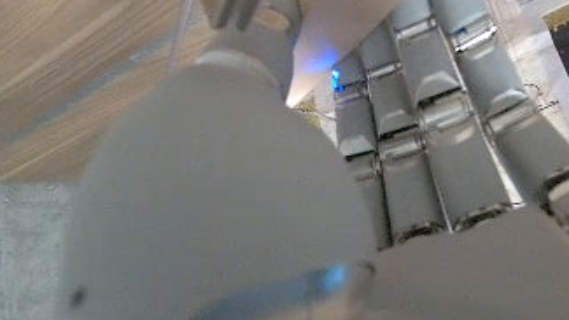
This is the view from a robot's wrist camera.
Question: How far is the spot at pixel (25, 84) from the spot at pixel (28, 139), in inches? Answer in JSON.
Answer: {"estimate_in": 8.0}

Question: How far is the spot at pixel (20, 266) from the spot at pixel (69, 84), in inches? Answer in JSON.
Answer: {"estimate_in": 19.7}

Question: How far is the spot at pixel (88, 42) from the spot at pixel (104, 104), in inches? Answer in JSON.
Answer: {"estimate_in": 7.0}

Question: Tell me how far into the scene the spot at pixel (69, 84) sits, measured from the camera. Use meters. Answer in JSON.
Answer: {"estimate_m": 0.609}

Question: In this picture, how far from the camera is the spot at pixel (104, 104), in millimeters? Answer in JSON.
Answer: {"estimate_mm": 684}

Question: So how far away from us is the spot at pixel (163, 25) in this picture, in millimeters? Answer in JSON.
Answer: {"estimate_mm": 515}

